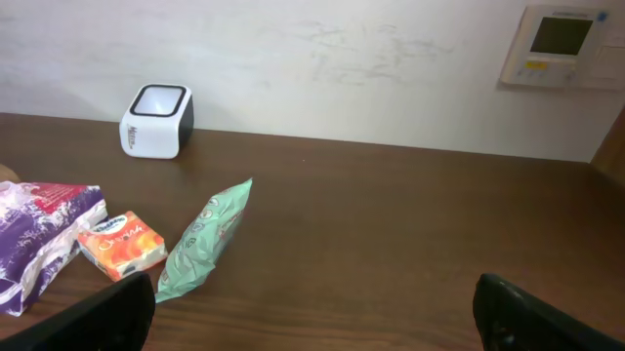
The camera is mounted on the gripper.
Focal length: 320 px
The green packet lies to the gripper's left.
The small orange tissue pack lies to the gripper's left.
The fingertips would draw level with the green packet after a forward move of 141 mm.
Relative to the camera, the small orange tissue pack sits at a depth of 299 mm.
